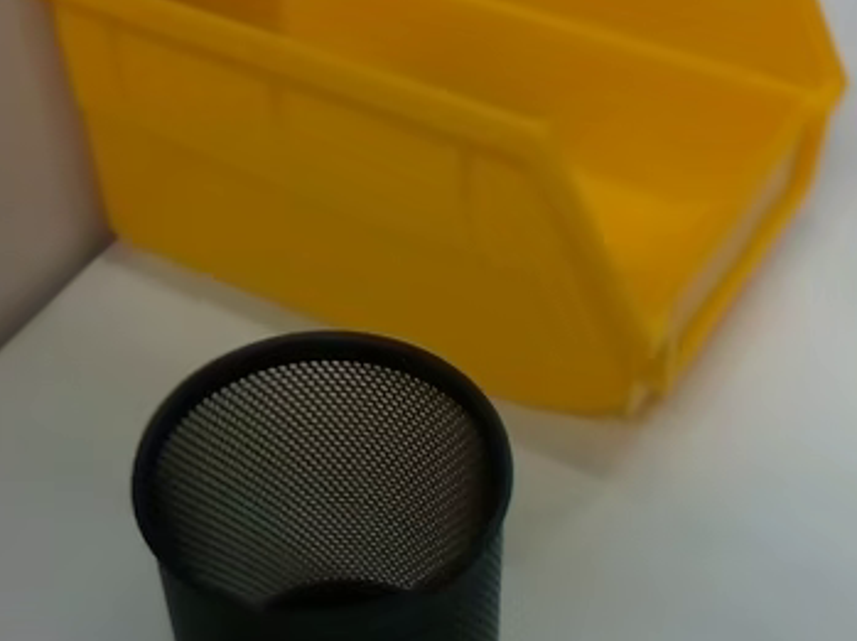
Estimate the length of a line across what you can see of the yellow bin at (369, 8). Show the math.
True size: about 24.5 cm
Edges: (54, 5), (808, 177)
Size in the image = sqrt((808 - 54)^2 + (177 - 5)^2) = 773 px
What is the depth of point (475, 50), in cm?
53.3
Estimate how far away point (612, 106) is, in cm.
51.6
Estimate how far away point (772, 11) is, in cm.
46.3
